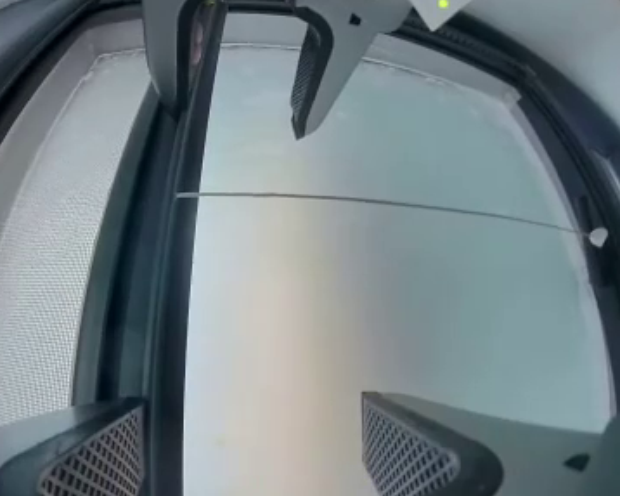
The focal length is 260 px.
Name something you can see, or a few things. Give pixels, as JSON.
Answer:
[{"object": "bar", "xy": [175, 358]}]

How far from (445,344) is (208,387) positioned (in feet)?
0.640

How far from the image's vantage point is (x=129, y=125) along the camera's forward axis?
23.0cm

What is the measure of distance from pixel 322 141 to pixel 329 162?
3.0cm

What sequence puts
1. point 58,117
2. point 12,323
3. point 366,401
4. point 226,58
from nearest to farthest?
point 366,401, point 12,323, point 58,117, point 226,58

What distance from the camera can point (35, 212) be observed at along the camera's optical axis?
16.3 centimetres

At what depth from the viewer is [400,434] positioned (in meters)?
0.064

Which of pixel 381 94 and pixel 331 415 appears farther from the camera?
pixel 381 94

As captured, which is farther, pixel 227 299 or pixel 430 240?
pixel 430 240

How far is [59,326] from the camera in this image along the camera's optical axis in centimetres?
13.4

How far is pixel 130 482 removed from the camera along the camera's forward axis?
0.163 ft

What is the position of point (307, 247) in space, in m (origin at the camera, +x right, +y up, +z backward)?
(-0.002, 0.001, -0.216)

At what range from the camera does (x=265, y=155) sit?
0.249 meters

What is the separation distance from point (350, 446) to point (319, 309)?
10.3cm

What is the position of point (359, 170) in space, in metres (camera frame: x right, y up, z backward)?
(0.051, 0.079, -0.269)

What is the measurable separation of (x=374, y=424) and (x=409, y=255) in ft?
0.596

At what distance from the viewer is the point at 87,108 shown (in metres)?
0.229

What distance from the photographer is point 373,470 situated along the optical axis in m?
0.075
